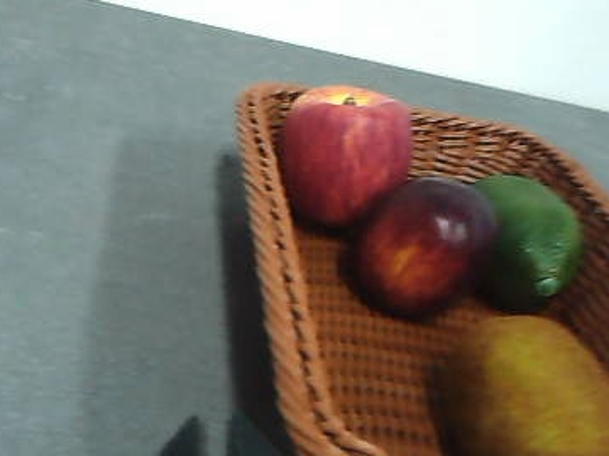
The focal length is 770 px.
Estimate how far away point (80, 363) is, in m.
0.30
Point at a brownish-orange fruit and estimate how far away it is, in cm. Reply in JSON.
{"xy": [535, 402], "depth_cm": 26.3}
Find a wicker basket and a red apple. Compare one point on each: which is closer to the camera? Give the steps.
Wicker basket: pixel (374, 406), depth: about 30.1 cm
Red apple: pixel (345, 152), depth: about 36.8 cm
Compare the depths: 30.1 < 36.8
Closer: wicker basket
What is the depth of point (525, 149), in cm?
44.9
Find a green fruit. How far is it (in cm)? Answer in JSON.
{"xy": [532, 237], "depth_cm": 35.6}
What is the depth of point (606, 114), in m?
0.76
